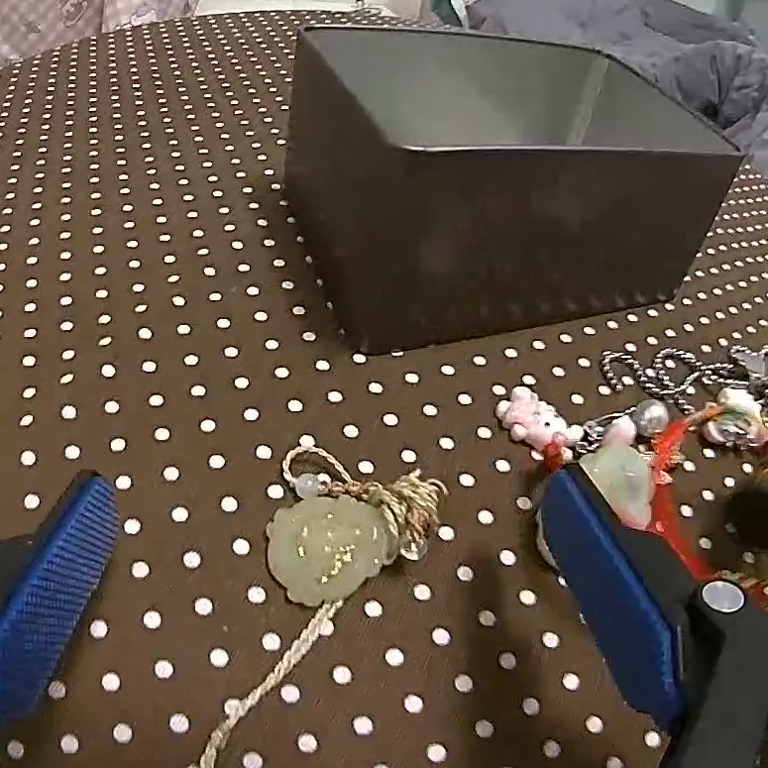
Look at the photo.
the pale jade pendant at (328, 546) span across: 28 mm.
depth of the pale jade pendant at (328, 546): 125 mm.
the dark grey box at (472, 183) distance from the pale jade pendant at (328, 546): 90 mm.
